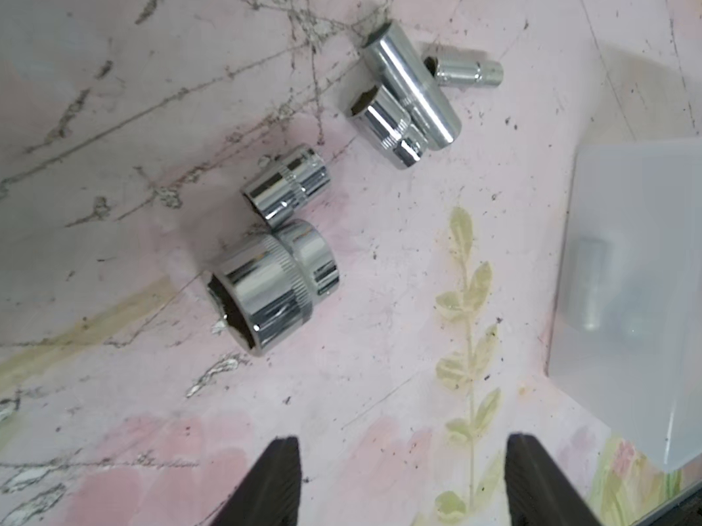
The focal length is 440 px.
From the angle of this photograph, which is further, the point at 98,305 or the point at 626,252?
the point at 626,252

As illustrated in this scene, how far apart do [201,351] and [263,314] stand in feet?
0.133

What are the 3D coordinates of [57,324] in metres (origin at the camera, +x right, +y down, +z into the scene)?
(-0.082, 0.015, 0.138)

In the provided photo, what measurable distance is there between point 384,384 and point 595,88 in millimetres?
187

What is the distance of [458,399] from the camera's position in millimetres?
225

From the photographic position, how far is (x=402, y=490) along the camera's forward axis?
22.0cm

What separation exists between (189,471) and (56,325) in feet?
0.213

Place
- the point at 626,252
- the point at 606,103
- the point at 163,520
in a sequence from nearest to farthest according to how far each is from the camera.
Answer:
the point at 163,520 → the point at 626,252 → the point at 606,103

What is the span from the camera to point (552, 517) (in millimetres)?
72

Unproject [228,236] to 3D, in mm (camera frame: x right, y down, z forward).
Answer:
(-40, -9, 154)

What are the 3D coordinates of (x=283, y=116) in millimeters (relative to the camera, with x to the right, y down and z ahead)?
(-23, -48, 152)

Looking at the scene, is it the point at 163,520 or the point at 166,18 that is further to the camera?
the point at 163,520

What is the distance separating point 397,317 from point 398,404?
1.56 inches

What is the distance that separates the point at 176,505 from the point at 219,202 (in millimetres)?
99

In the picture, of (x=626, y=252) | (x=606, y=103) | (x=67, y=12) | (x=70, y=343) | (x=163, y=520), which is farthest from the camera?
(x=606, y=103)

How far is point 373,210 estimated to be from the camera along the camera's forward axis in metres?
0.177

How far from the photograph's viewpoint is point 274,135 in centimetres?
15.2

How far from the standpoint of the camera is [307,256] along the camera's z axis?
138 mm

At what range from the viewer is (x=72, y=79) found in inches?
4.89

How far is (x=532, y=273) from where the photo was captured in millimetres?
231

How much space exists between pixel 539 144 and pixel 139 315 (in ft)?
0.618

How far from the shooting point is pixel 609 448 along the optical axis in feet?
1.025

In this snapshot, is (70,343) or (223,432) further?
(223,432)
